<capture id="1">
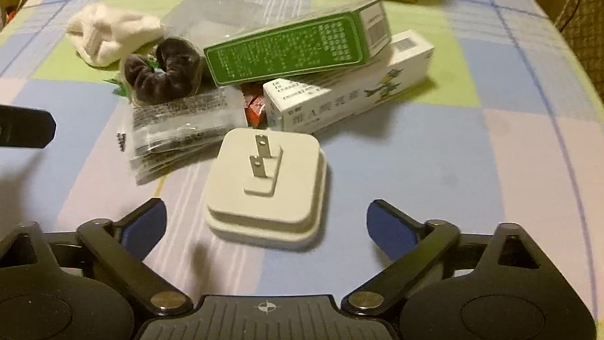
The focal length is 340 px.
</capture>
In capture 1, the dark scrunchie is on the left.
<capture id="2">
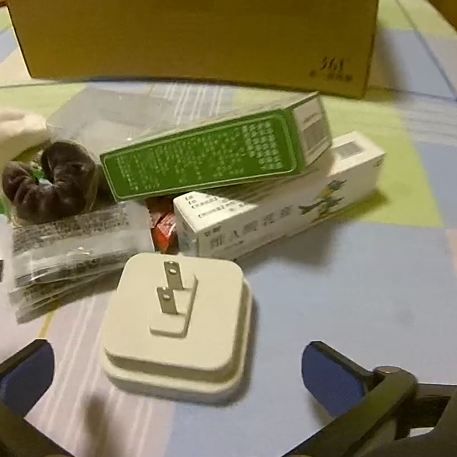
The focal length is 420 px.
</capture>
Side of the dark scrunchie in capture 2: left.
